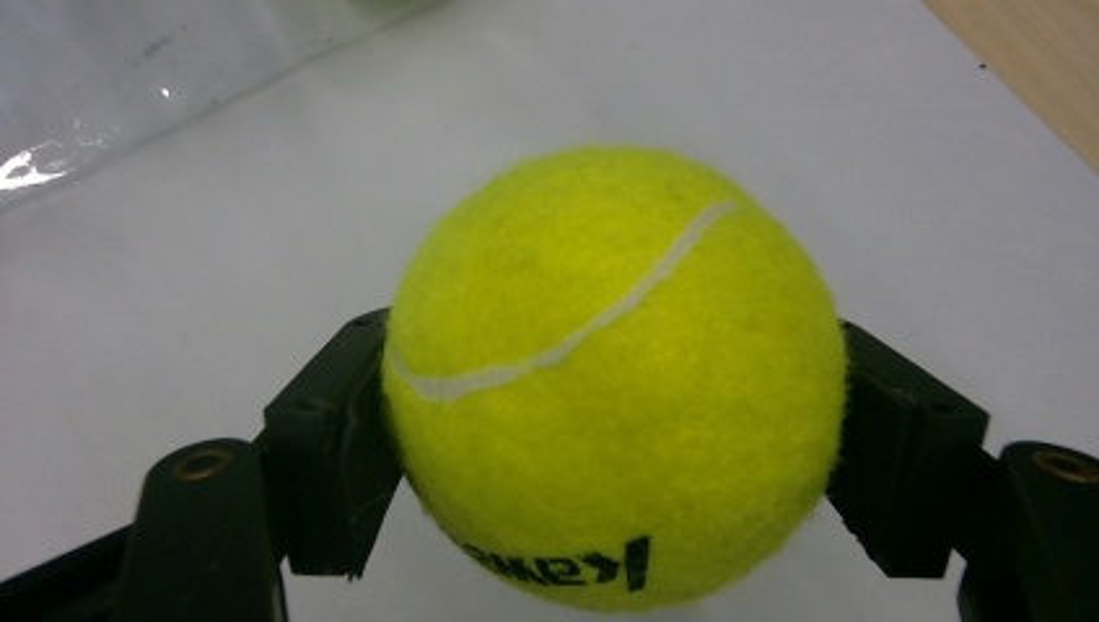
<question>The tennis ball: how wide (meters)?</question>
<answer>About 0.059 m.</answer>
